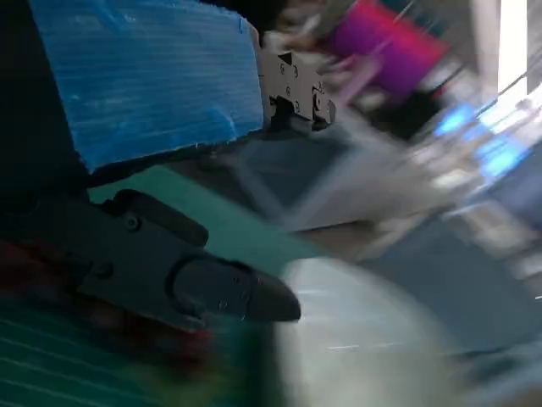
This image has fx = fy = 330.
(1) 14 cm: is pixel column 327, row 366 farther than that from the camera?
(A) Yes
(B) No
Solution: A
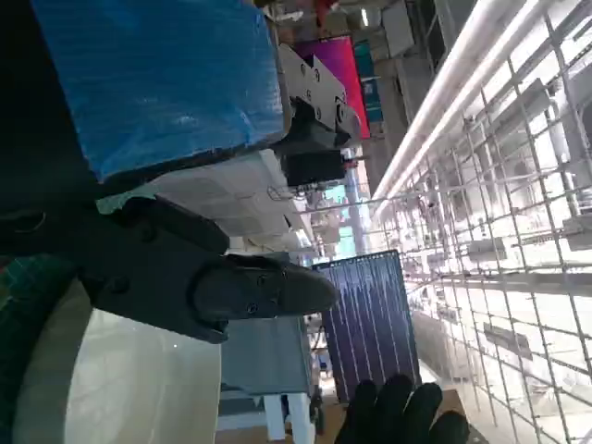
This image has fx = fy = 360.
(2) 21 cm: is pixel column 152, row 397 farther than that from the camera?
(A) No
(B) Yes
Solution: B
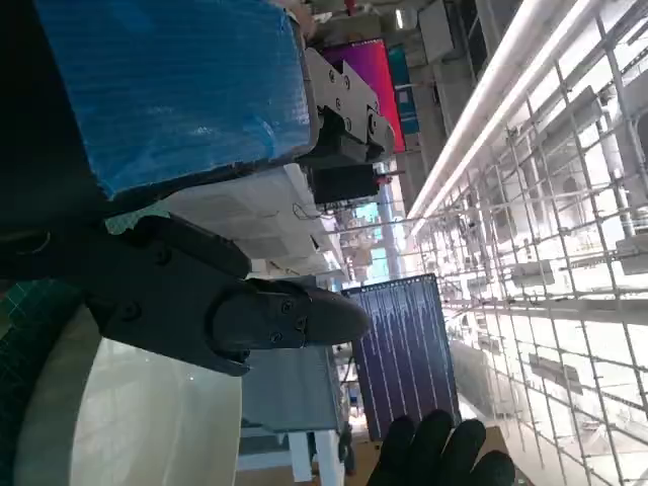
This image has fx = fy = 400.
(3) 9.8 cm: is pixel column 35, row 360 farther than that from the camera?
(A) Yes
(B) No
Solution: A
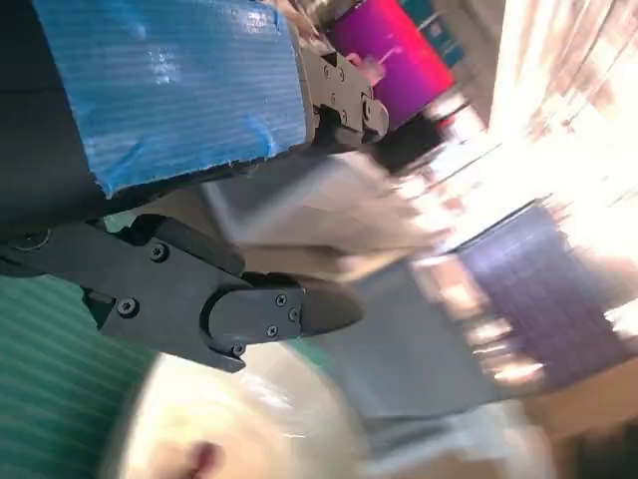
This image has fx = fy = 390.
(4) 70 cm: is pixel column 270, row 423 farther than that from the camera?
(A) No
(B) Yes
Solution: A
